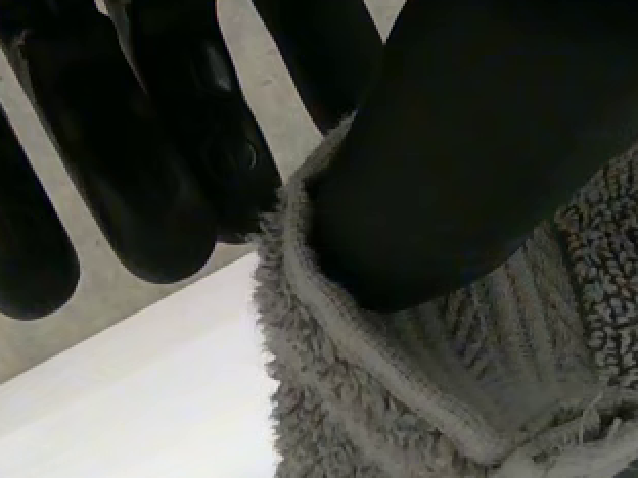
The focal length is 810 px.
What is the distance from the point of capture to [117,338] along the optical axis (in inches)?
24.50

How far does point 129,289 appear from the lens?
26.41 inches

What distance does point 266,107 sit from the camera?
67.7cm

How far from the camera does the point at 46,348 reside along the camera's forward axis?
2.170 feet

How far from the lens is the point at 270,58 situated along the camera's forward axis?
0.673m

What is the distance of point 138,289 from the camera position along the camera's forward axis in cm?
67.2

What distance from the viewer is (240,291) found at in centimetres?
59.1
